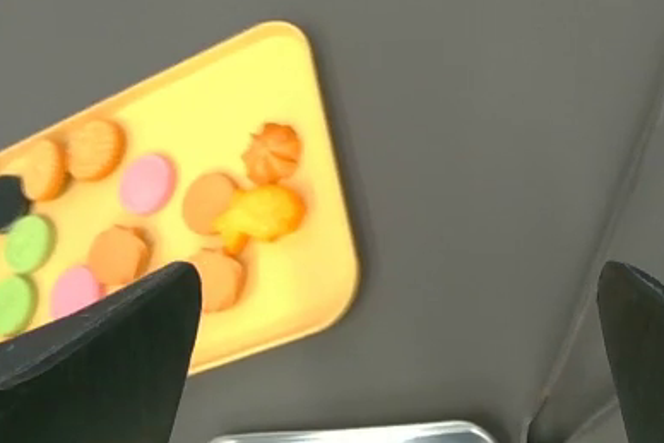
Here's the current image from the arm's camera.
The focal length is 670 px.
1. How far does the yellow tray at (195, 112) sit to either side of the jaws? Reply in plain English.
Taken left-right from the claw, the yellow tray at (195, 112) is located 0.15 metres left.
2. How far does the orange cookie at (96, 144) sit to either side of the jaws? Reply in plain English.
Taken left-right from the claw, the orange cookie at (96, 144) is located 0.23 metres left.
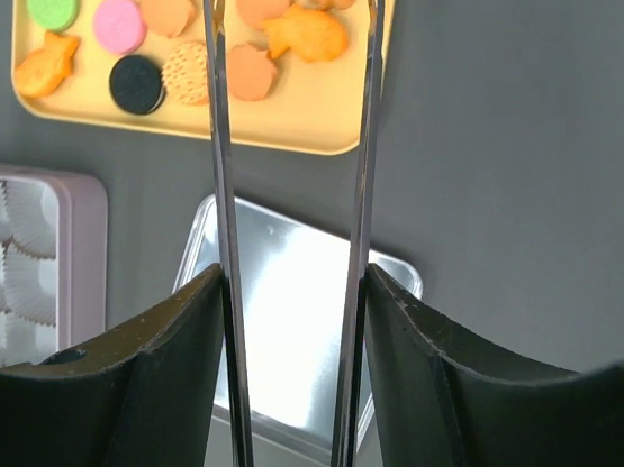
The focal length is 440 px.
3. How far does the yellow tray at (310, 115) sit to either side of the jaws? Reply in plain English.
Taken left-right from the claw, the yellow tray at (310, 115) is located 0.01 metres right.
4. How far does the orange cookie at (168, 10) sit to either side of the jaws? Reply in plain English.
Taken left-right from the claw, the orange cookie at (168, 10) is located 0.10 metres left.
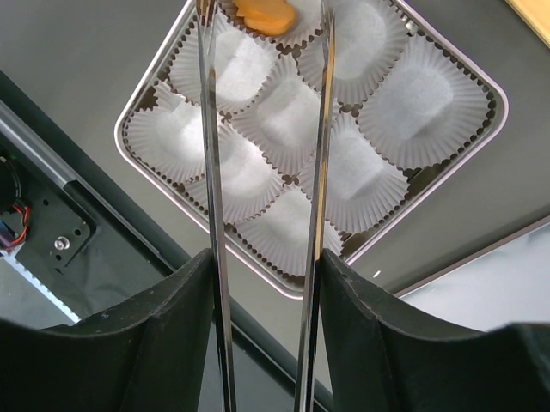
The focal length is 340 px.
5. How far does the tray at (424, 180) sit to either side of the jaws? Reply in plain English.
Taken left-right from the claw, the tray at (424, 180) is located 0.10 metres right.
